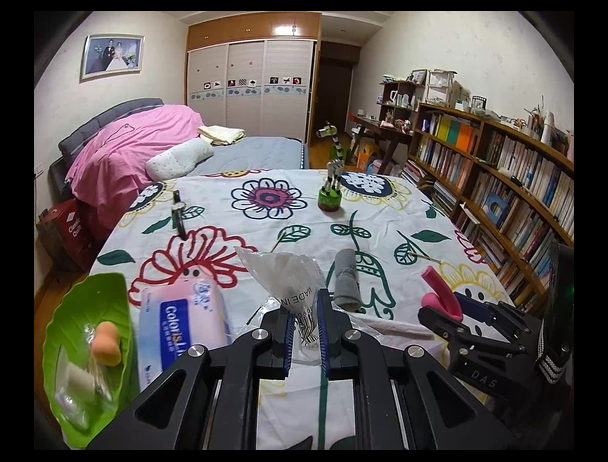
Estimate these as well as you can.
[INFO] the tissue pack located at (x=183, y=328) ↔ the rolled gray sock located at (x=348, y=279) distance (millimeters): 189
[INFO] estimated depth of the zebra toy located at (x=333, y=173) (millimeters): 358
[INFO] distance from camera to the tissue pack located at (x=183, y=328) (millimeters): 146
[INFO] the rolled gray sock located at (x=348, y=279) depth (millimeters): 245
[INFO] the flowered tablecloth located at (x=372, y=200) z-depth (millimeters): 444
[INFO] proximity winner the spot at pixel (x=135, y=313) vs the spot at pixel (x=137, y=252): spot at pixel (x=135, y=313)
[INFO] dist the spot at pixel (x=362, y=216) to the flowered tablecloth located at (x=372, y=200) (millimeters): 78
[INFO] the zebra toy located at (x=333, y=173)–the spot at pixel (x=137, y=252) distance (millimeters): 371
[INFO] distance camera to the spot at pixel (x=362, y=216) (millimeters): 390
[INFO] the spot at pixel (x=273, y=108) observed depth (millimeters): 3025
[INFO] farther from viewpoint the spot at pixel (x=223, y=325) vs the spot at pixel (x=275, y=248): spot at pixel (x=275, y=248)
